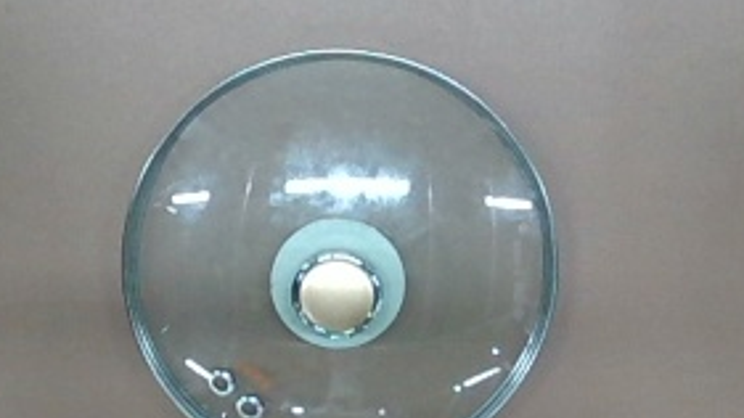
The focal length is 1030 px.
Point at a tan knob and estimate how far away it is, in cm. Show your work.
Location: (334, 289)
Edges: (309, 267), (364, 321)
Span in pixels = √((364 − 309)² + (321 − 267)²) = 77 px
Real span ≈ 3.8 cm
Distance from the camera = focal length × real span ÷ span in pixels = 1030 × 3.8 ÷ 77 = 50.8 cm
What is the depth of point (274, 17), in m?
0.543
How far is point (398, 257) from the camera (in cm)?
53.8
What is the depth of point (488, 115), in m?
0.550
